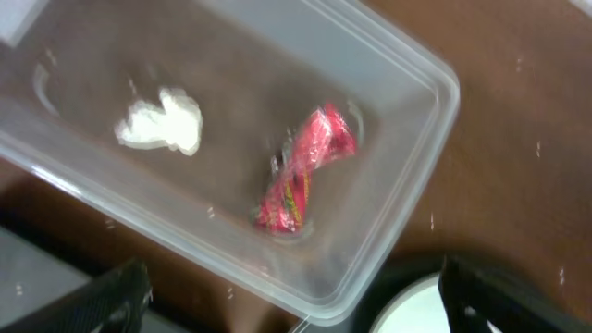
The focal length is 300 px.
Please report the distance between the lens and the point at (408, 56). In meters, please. Estimated at 0.204 m.
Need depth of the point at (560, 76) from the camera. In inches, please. Looks like 13.0 in.
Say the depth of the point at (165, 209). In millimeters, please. The depth is 263 mm.
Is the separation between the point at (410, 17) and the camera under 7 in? No
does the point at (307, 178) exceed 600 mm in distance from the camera No
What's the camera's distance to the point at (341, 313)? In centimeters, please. Its depth is about 18.2 cm.
